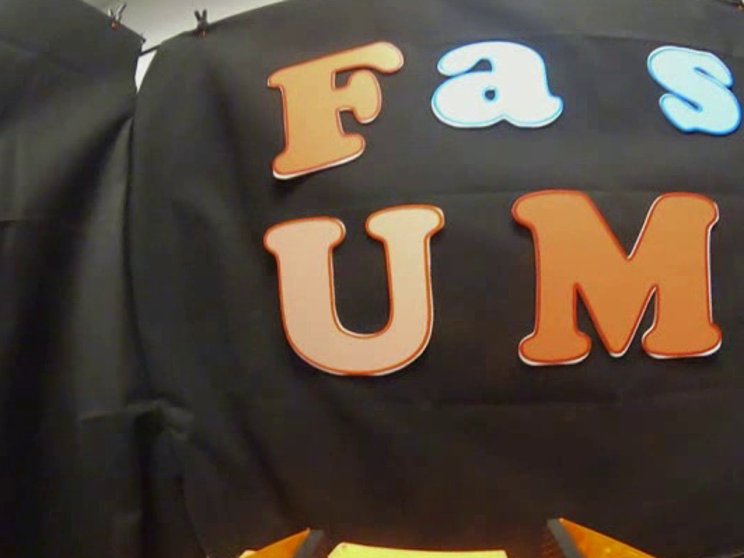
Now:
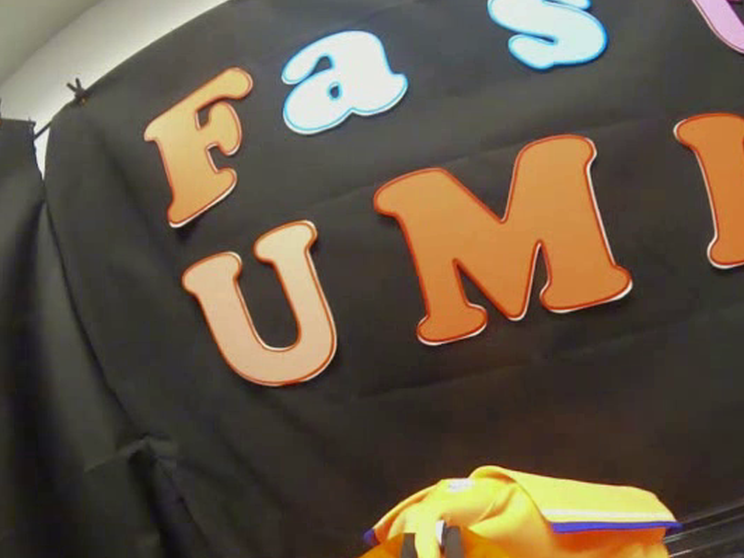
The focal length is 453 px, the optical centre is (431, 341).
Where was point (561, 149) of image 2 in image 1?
[691, 206]
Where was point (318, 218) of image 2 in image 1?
[448, 208]
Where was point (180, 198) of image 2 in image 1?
[293, 150]
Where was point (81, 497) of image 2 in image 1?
[62, 450]
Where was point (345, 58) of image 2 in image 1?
[506, 66]
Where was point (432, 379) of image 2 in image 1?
[514, 399]
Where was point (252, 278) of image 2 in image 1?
[352, 252]
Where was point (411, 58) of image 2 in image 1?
[569, 85]
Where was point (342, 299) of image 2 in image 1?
[446, 297]
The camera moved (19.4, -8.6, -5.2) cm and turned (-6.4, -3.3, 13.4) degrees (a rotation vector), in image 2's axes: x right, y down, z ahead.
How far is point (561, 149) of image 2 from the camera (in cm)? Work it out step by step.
Match in image 1: (691, 206)
Lens distortion: too large to triangulate
Estimated depth ~ 66.1 cm
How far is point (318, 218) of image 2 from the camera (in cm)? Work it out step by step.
Match in image 1: (448, 208)
Lens distortion: too large to triangulate
Estimated depth ~ 73.7 cm
